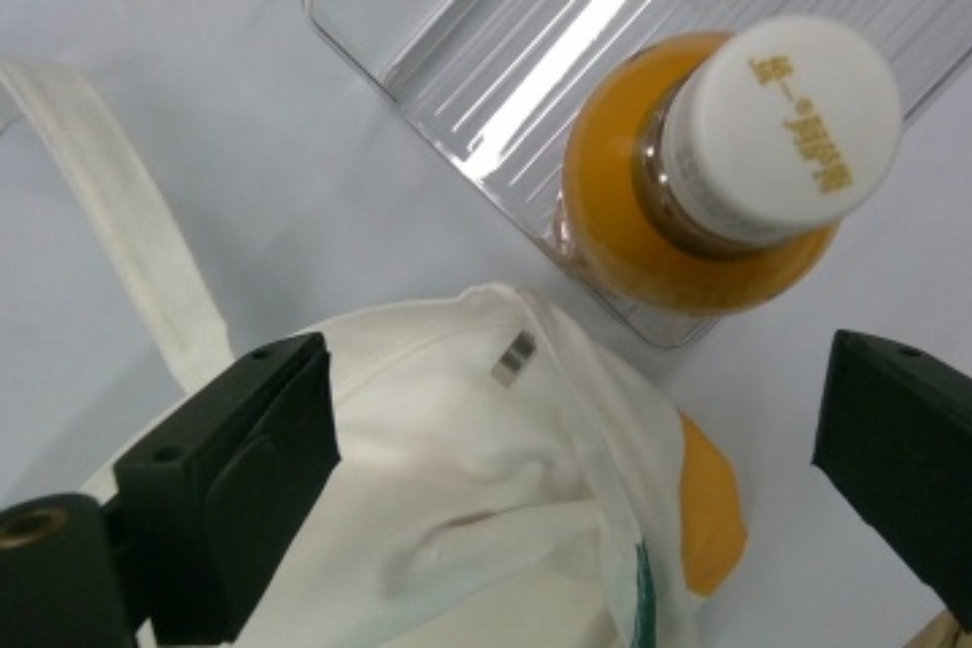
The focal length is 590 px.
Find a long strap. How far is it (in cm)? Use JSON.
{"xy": [166, 271], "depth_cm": 19.9}
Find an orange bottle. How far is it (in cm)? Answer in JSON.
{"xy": [735, 139], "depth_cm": 7.9}
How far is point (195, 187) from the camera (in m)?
0.25
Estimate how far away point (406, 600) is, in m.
0.17
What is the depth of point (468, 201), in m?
0.25
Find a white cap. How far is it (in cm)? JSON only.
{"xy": [781, 120], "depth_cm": 7.9}
